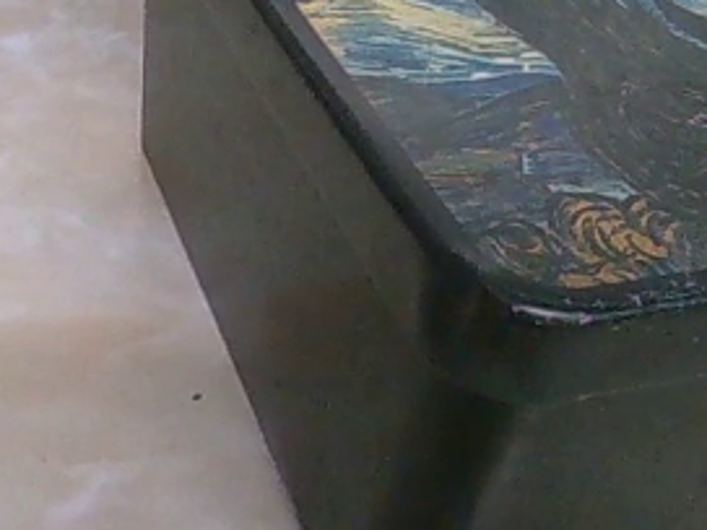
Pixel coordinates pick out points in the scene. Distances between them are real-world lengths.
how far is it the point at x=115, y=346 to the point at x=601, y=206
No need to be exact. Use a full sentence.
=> The estimated distance from the point at x=601, y=206 to the point at x=115, y=346 is 122 millimeters.
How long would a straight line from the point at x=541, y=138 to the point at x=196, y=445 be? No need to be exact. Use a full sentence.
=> The real-world distance between the point at x=541, y=138 and the point at x=196, y=445 is approximately 97 millimeters.
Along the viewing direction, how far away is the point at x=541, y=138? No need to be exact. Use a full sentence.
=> The image puts the point at x=541, y=138 at a depth of 151 millimeters.
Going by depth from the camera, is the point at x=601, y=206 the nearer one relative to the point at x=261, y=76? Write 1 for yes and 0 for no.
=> 1
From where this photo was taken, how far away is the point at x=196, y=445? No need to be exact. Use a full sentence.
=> The camera is separated from the point at x=196, y=445 by 206 millimeters.
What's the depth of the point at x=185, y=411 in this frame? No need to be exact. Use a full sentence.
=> From where the picture was taken, the point at x=185, y=411 is about 212 millimeters away.
